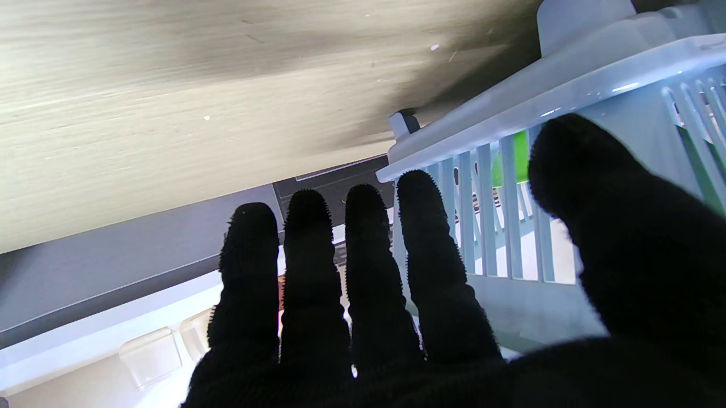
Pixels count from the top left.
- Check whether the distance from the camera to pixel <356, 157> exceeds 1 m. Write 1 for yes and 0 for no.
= 0
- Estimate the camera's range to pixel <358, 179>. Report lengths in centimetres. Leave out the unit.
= 58.2
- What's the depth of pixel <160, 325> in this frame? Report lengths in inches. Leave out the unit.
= 19.4
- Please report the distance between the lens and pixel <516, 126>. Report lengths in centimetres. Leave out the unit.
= 17.7
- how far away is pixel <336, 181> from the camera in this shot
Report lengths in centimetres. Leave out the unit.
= 57.0
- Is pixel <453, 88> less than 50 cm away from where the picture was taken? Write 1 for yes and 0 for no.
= 1
